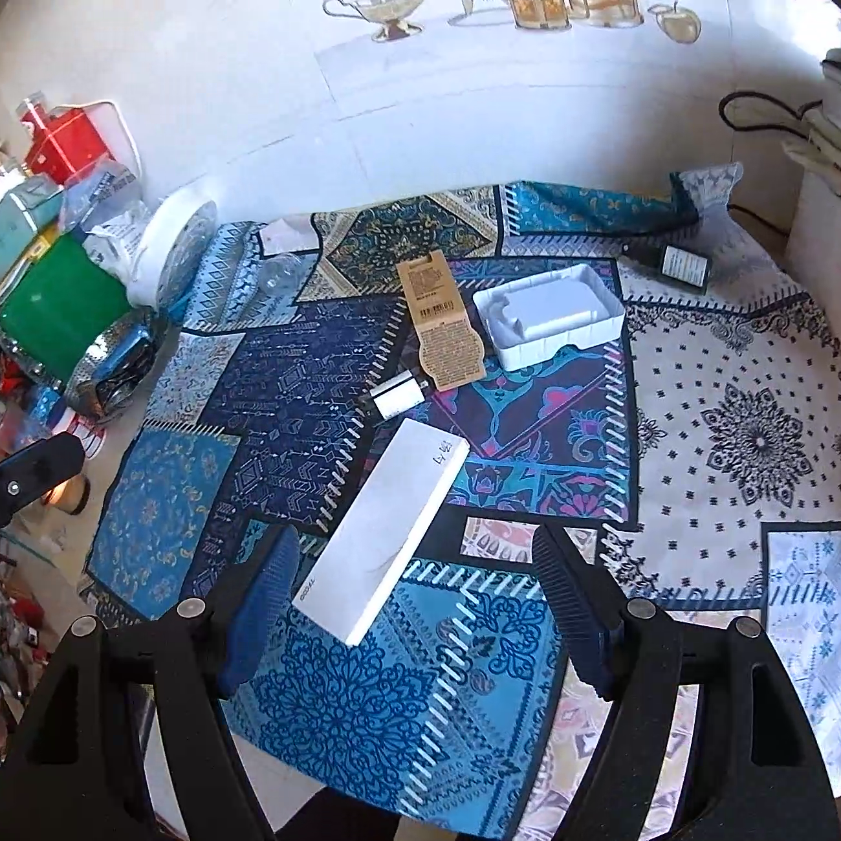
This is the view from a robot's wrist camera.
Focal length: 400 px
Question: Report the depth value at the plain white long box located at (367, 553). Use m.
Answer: 0.242

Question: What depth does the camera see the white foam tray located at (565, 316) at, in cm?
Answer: 28.2

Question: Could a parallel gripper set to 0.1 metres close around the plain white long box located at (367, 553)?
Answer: yes

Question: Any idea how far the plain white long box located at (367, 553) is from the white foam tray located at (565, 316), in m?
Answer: 0.223

